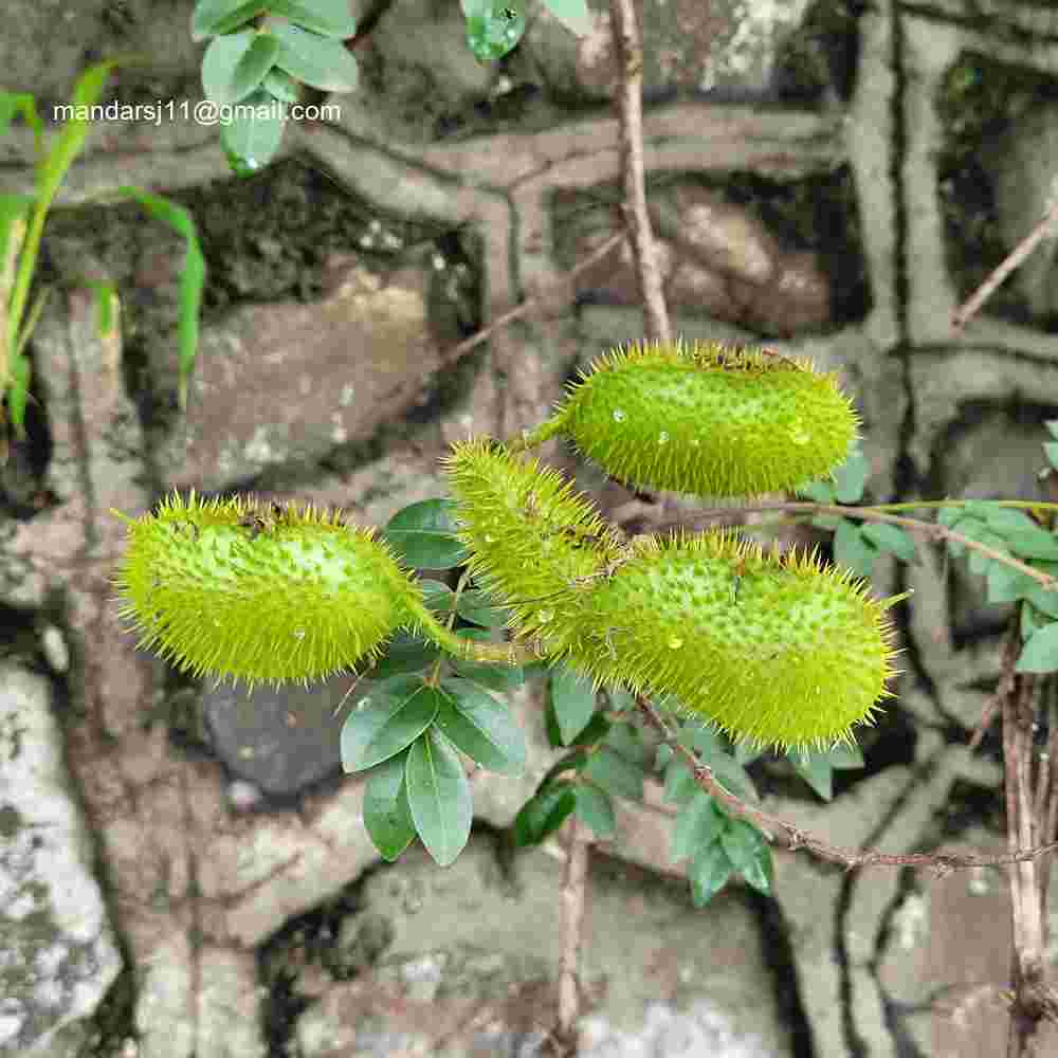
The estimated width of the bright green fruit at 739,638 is 4 centimeters.
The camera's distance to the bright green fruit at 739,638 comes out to 33 centimeters.
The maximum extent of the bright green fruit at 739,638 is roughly 7 centimeters.
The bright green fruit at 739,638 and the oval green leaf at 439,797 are 8 centimeters apart.
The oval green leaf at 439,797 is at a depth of 35 centimeters.
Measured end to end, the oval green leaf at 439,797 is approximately 3 centimeters.
